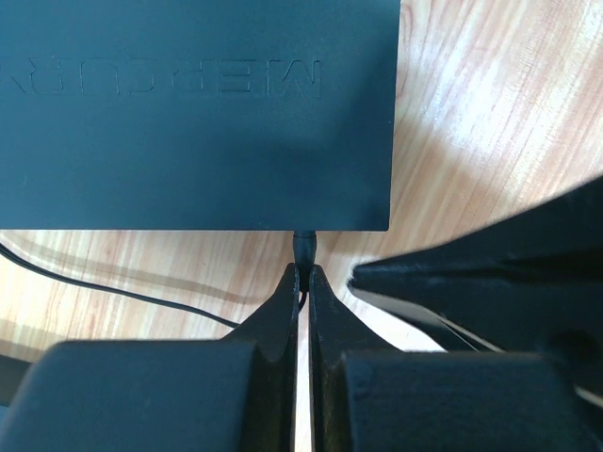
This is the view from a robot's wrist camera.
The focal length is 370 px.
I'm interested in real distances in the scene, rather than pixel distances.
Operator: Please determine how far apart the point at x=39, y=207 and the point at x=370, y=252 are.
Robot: 0.120 metres
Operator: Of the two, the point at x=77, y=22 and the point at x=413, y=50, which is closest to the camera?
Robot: the point at x=77, y=22
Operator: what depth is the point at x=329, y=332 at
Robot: 0.084 metres
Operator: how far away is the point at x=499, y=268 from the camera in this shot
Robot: 0.081 metres
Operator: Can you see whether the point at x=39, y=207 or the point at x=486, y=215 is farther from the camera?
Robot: the point at x=486, y=215
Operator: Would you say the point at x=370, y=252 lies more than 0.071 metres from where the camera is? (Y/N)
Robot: Y
